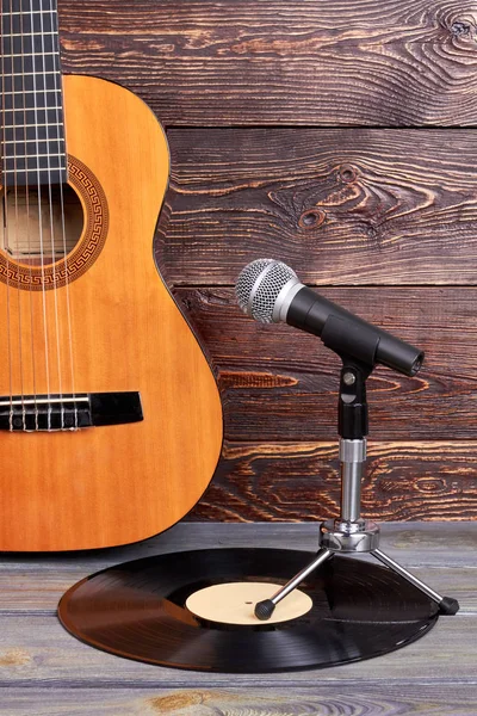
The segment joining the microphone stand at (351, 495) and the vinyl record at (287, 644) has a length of 5.6 inches.
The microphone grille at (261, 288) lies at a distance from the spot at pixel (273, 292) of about 0.4 inches.
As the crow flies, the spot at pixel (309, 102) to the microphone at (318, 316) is 14.4 inches.
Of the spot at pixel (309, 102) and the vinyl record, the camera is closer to the vinyl record.
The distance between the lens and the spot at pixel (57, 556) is 47.6 inches.
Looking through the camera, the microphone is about 41.3 inches away.
